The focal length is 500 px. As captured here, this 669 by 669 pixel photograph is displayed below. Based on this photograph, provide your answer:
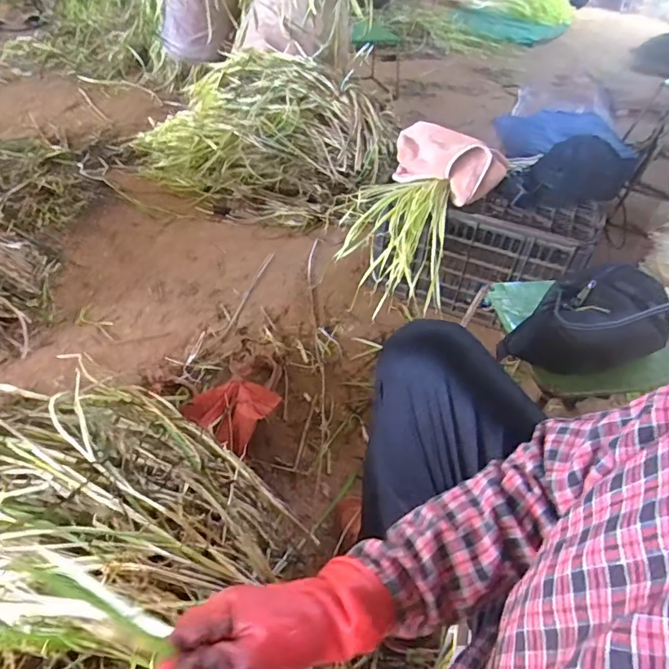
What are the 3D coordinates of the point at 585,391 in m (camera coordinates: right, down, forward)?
(0.333, 0.075, 0.659)

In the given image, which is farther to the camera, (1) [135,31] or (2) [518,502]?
(1) [135,31]

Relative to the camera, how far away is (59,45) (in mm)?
2306

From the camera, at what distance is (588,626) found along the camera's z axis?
24.2 cm

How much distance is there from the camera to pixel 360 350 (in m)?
1.084

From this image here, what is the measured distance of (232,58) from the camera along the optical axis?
163.9cm

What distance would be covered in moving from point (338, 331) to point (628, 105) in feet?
5.985

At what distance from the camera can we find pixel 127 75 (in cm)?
215.2

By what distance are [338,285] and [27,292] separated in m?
0.716

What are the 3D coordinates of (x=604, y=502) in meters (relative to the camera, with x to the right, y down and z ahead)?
(0.144, 0.090, 0.265)

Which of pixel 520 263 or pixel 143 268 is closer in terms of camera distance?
pixel 520 263

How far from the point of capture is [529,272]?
1.047 m

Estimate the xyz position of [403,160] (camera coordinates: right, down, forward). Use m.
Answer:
(0.163, -0.411, 1.171)

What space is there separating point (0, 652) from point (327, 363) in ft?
2.336

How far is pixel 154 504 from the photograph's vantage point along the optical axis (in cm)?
55.3

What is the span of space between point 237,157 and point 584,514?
147.0 centimetres

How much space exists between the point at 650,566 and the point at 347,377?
2.715ft

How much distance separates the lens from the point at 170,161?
158.4 centimetres

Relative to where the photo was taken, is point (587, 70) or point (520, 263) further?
point (587, 70)

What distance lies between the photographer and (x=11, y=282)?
42.79 inches

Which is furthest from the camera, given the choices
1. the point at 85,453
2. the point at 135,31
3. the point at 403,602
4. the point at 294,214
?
the point at 135,31

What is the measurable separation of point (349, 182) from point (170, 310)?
704mm

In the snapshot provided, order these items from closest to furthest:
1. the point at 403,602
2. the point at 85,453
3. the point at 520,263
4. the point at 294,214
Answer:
1. the point at 403,602
2. the point at 85,453
3. the point at 520,263
4. the point at 294,214
